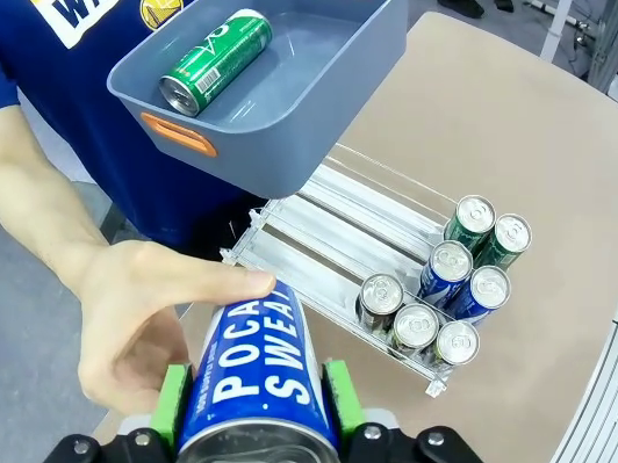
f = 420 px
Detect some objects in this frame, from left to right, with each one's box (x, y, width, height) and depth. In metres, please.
- green soda can: [159, 9, 114, 108], 0.380 m
- metal can rack: [222, 144, 235, 253], 0.641 m
- black and silver can: [357, 274, 47, 57], 0.473 m
- black and silver can: [390, 303, 49, 52], 0.450 m
- blue and silver can: [418, 240, 55, 68], 0.449 m
- black and silver can: [424, 321, 56, 49], 0.431 m
- green soda can: [444, 195, 51, 59], 0.464 m
- blue and silver can: [446, 266, 65, 59], 0.428 m
- green soda can: [475, 214, 57, 56], 0.445 m

